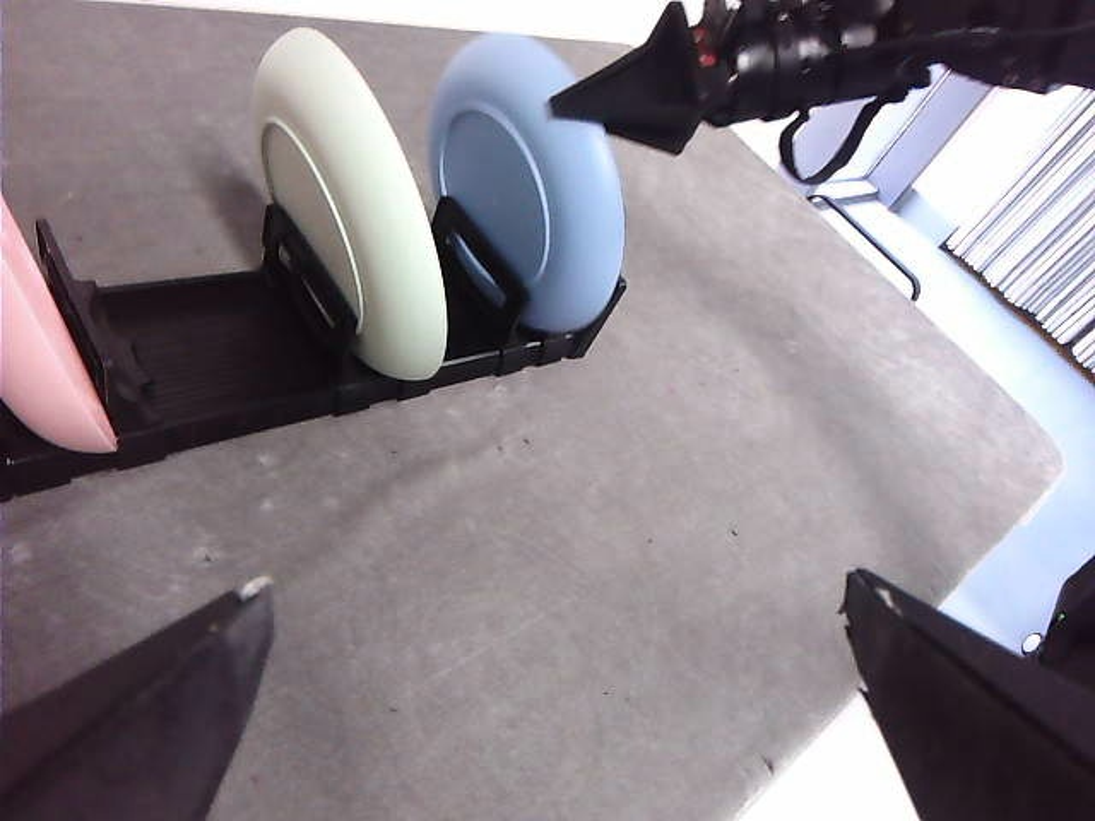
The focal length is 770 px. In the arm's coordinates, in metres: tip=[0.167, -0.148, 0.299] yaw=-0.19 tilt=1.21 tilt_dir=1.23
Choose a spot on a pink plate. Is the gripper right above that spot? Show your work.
Pink plate: pixel (35, 342)
Where the gripper would land: below the picture
Error right in the picture ≈ -0.152 m
Error up in the picture ≈ 0.153 m
Picture right, in the arm's axes = (cos(yaw), sin(yaw)) = (cos(-0.19), sin(-0.19)) = (0.982, -0.189)
Picture up, in the arm's axes = (-sin(yaw), cos(yaw)) = (0.189, 0.982)
Move = error right × picture right + error up × picture up = -0.152 × (0.982, -0.189) + 0.153 × (0.189, 0.982) = (-0.120, 0.179) m
Goal = tip + move = (0.167, -0.148) + (-0.120, 0.179) = (0.047, 0.031) m
Distance to move = √((-0.120)² + 0.179²) = 0.216 m
Lined up (within 0.02 m)? 0.216 ≥ 0.02, so no
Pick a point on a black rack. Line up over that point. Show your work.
Black rack: pixel (190, 342)
Where the gripper would land: below the picture
Error right in the picture ≈ -0.140 m
Error up in the picture ≈ 0.304 m
Picture right, in the arm's axes = (cos(yaw), sin(yaw)) = (cos(-0.19), sin(-0.19)) = (0.982, -0.189)
Picture up, in the arm's axes = (-sin(yaw), cos(yaw)) = (0.189, 0.982)
Move = error right × picture right + error up × picture up = -0.140 × (0.982, -0.189) + 0.304 × (0.189, 0.982) = (-0.080, 0.325) m
Goal = tip + move = (0.167, -0.148) + (-0.080, 0.325) = (0.087, 0.177) m
Distance to move = √((-0.080)² + 0.325²) = 0.335 m
Lined up to begin with (within 0.02 m)? 0.335 ≥ 0.02, so no
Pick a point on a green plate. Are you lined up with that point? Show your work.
Green plate: pixel (351, 224)
Where the gripper would land: below the picture
Error right in the picture ≈ -0.062 m
Error up in the picture ≈ 0.259 m
Picture right, in the arm's axes = (cos(yaw), sin(yaw)) = (cos(-0.19), sin(-0.19)) = (0.982, -0.189)
Picture up, in the arm's axes = (-sin(yaw), cos(yaw)) = (0.189, 0.982)
Move = error right × picture right + error up × picture up = -0.062 × (0.982, -0.189) + 0.259 × (0.189, 0.982) = (-0.012, 0.266) m
Goal = tip + move = (0.167, -0.148) + (-0.012, 0.266) = (0.155, 0.118) m
Distance to move = √((-0.012)² + 0.266²) = 0.266 m
Lined up (within 0.02 m)? 0.266 ≥ 0.02, so no
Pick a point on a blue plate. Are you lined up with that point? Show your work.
Blue plate: pixel (515, 190)
Where the gripper would land: below the picture
Error right in the picture ≈ 0.019 m
Error up in the picture ≈ 0.373 m
Picture right, in the arm's axes = (cos(yaw), sin(yaw)) = (cos(-0.19), sin(-0.19)) = (0.982, -0.189)
Picture up, in the arm's axes = (-sin(yaw), cos(yaw)) = (0.189, 0.982)
Move = error right × picture right + error up × picture up = 0.019 × (0.982, -0.189) + 0.373 × (0.189, 0.982) = (0.089, 0.363) m
Goal = tip + move = (0.167, -0.148) + (0.089, 0.363) = (0.256, 0.215) m
Distance to move = √(0.089² + 0.363²) = 0.374 m
Lined up (within 0.02 m)? 0.374 ≥ 0.02, so no
